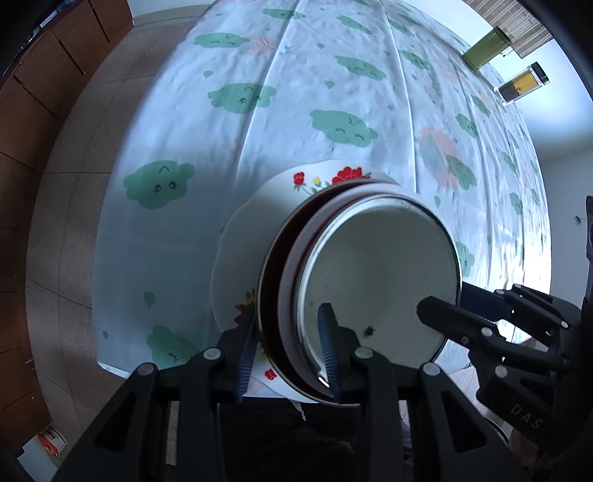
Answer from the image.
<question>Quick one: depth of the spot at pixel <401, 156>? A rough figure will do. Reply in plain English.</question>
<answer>It's about 0.21 metres away.</answer>
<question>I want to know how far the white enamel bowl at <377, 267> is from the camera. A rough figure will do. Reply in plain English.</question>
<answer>0.14 metres.</answer>
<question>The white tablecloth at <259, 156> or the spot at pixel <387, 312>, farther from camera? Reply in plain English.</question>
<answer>I'd go with the white tablecloth at <259, 156>.</answer>
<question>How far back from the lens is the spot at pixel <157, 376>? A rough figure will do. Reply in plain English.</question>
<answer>Roughly 0.06 metres.</answer>
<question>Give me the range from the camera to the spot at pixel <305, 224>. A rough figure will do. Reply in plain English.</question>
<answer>Somewhere near 0.10 metres.</answer>
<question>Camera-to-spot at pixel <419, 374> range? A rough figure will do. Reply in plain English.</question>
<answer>Maybe 0.06 metres.</answer>
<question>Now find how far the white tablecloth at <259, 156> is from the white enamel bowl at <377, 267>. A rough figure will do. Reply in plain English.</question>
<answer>My estimate is 0.13 metres.</answer>
